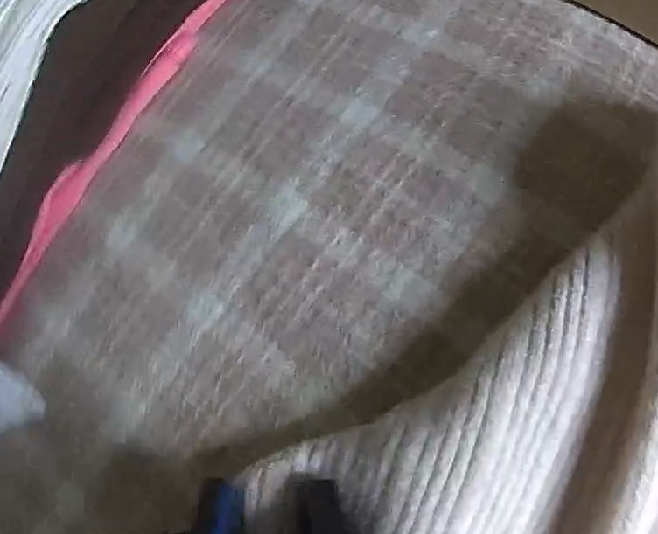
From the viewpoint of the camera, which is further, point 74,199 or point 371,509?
point 74,199

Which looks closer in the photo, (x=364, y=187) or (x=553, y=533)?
(x=553, y=533)

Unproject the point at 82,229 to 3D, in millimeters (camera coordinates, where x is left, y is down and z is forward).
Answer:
(80, -14, 165)

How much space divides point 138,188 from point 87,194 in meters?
0.02

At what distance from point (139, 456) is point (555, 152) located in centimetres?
13.7

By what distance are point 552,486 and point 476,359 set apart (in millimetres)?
30

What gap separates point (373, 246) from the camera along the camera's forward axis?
0.14 meters

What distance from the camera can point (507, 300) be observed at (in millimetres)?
121

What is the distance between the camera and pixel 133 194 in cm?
16.3

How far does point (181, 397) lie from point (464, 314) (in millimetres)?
75

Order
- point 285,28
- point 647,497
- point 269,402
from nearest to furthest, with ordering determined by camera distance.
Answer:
point 647,497, point 269,402, point 285,28

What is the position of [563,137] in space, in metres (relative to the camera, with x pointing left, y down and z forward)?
(-0.062, -0.036, 0.131)

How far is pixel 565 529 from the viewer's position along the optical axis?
91mm

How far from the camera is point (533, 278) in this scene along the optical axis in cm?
12.1

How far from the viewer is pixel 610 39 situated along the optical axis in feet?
0.45

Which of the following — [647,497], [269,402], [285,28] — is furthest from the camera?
[285,28]

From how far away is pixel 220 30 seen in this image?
17.9 cm

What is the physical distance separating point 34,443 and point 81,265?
0.194 ft

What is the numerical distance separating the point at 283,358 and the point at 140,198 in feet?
0.23

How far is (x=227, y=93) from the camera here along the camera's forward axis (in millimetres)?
166

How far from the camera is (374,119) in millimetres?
148

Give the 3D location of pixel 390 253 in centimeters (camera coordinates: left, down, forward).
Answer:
(-1.5, -0.4, 13.3)

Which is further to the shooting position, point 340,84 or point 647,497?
point 340,84
